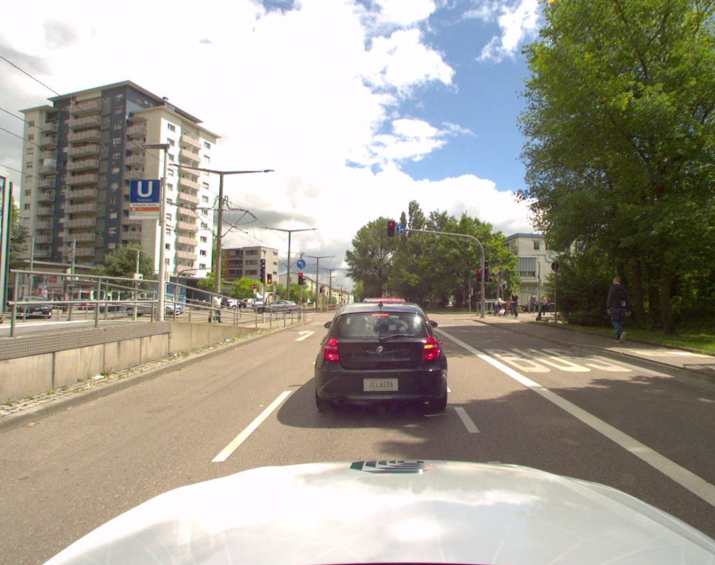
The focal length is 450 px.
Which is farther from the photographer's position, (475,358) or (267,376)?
(475,358)

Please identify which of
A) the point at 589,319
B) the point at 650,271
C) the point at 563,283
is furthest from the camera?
the point at 563,283

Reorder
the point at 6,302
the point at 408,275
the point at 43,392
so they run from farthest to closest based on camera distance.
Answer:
the point at 408,275
the point at 43,392
the point at 6,302

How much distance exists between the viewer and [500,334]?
17.2 m

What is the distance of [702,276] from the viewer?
722 inches

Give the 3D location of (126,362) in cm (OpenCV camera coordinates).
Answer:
(-435, 150, 883)

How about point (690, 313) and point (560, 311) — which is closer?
point (690, 313)

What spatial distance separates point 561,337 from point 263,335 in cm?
1038

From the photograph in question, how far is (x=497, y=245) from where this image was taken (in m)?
55.9

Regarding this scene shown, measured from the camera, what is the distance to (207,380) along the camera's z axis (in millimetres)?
8355

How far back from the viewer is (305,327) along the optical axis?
22299mm

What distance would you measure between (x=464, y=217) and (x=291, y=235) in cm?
2238

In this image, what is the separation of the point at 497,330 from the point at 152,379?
48.0 ft

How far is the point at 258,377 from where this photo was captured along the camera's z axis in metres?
8.54

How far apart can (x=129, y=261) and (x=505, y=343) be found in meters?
60.8

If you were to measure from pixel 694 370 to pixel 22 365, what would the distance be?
418 inches

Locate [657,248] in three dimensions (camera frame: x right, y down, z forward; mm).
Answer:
(10697, -1216, 15465)

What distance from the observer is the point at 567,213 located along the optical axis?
13.8 metres

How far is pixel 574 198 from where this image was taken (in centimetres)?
1348

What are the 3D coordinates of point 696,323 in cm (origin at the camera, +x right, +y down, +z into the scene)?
(1344, 158, 1708)

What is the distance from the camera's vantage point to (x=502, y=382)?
7.48 metres

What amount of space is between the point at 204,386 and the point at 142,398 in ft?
3.13
